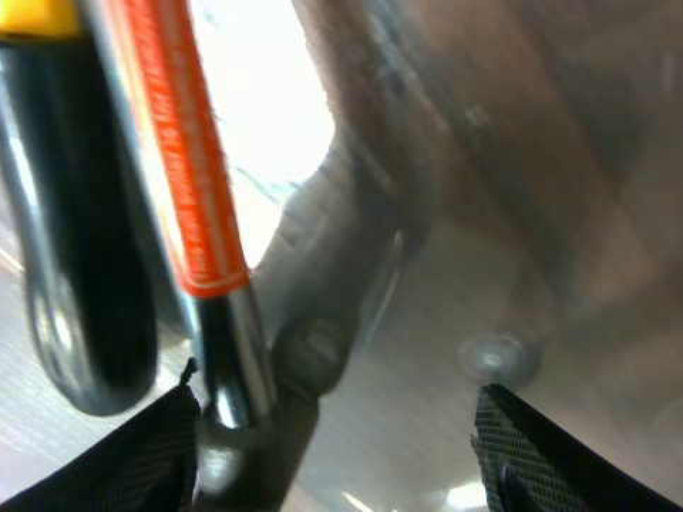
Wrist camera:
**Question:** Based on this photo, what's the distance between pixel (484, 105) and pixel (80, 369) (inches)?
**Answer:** 3.2 inches

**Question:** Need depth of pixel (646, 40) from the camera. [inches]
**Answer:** 2.3 inches from the camera.

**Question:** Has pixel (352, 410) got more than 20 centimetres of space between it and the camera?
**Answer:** no

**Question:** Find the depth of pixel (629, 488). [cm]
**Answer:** That's 6.1 centimetres.

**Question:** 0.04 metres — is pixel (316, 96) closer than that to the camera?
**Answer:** no

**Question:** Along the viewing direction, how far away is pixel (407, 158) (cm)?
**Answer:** Its depth is about 7.3 centimetres.

